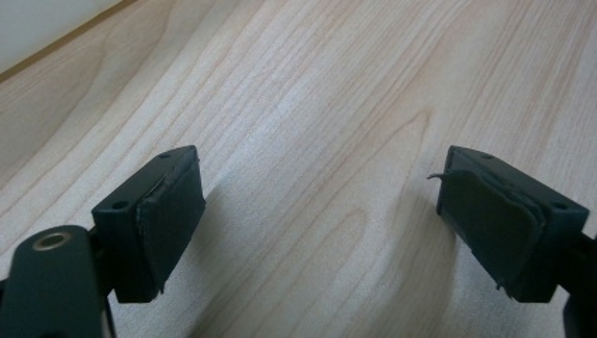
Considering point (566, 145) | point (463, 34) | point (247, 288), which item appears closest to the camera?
point (247, 288)

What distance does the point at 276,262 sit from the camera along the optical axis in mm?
94

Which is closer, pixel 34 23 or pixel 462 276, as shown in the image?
pixel 462 276

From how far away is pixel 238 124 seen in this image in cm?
11.5

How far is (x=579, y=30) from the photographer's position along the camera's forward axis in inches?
5.38

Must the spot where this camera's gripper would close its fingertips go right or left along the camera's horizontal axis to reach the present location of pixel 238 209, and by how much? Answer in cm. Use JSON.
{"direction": "left", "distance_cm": 3.0}

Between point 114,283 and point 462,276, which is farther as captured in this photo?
point 462,276

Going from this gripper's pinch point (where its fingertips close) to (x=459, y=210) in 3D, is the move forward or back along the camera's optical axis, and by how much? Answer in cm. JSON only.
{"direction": "back", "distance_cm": 3.0}

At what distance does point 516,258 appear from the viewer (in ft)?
0.199

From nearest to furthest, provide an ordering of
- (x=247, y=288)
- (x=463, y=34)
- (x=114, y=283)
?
(x=114, y=283), (x=247, y=288), (x=463, y=34)

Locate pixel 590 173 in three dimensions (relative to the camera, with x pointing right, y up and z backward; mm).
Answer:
(103, -2, -107)

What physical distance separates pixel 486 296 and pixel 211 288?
0.082 meters

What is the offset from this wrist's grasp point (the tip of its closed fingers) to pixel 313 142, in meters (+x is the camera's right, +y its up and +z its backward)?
(-0.005, 0.011, 0.000)

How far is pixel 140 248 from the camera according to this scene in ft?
0.200

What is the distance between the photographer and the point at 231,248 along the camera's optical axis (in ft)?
0.315

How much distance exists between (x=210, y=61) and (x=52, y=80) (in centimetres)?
6.4

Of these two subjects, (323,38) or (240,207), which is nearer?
(240,207)

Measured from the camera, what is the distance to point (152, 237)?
6.4 centimetres

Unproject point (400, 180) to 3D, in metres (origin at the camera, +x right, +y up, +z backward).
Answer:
(0.035, -0.004, -0.106)

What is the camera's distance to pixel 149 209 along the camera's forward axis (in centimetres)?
6.3

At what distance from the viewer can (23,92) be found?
4.76 inches

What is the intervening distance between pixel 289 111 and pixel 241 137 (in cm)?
2.1

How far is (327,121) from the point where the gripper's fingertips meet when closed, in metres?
0.020

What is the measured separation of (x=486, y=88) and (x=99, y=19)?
0.171 m

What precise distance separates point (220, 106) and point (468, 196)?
0.090 m

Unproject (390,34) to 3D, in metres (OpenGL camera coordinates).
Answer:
(0.041, 0.060, -0.135)

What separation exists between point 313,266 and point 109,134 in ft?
0.291
